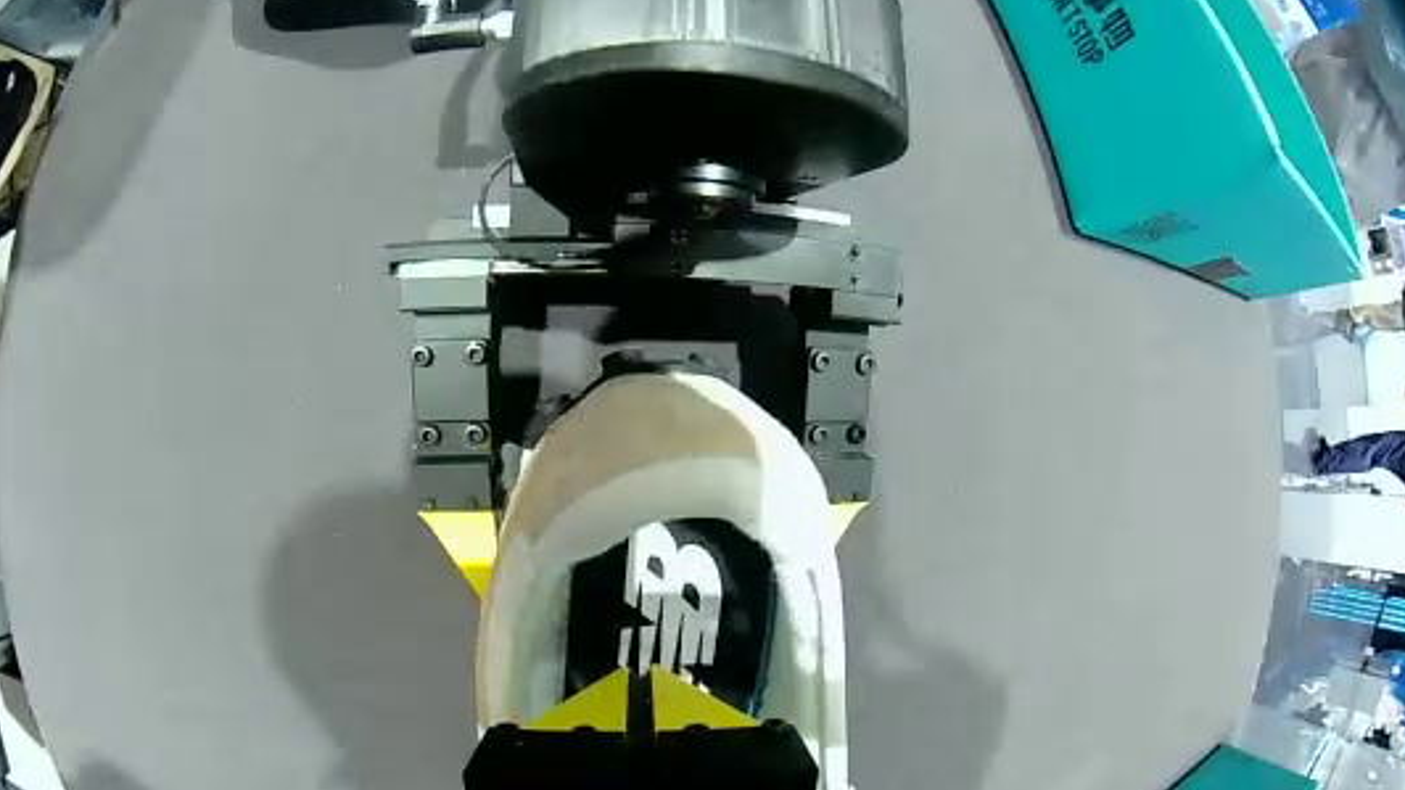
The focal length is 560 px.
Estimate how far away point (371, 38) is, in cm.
17.6
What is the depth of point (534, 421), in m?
0.173
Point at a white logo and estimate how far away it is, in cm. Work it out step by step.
Location: (672, 585)
Edges: (625, 596), (720, 604)
Size in the image = sqrt((720 - 625)^2 + (604 - 596)^2) = 95 px
Physical size: about 2.6 cm
Depth = focal length * physical size / size in the image = 560 * 2.6 / 95 = 15.3 cm
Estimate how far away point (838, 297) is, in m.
0.129
